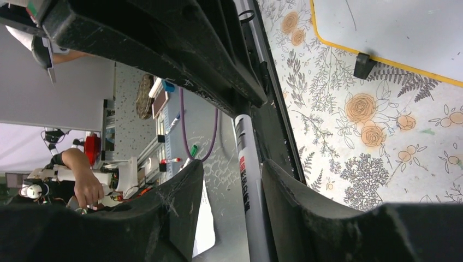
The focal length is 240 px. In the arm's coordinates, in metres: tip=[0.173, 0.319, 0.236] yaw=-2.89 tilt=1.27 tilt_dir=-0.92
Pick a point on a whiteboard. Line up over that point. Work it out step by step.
Whiteboard: at (407, 32)
Going straight down, the gripper lands at: (381, 171)
Error right in the image ~ 0.061 m
Error up in the image ~ 0.132 m
Image right, in the arm's axes = (cos(yaw), sin(yaw)) = (cos(-2.89), sin(-2.89)) = (-0.969, -0.249)
Image up, in the arm's axes = (-sin(yaw), cos(yaw)) = (0.249, -0.969)
Move = error right * image right + error up * image up = 0.061 * (-0.969, -0.249) + 0.132 * (0.249, -0.969) = (-0.026, -0.143) m
Target = tip + move = (0.173, 0.319) + (-0.026, -0.143) = (0.147, 0.176) m
Length of the move = sqrt((-0.026)**2 + (-0.143)**2) = 0.145 m
Lined up before moving (within 0.02 m)? 0.145 >= 0.02, so no
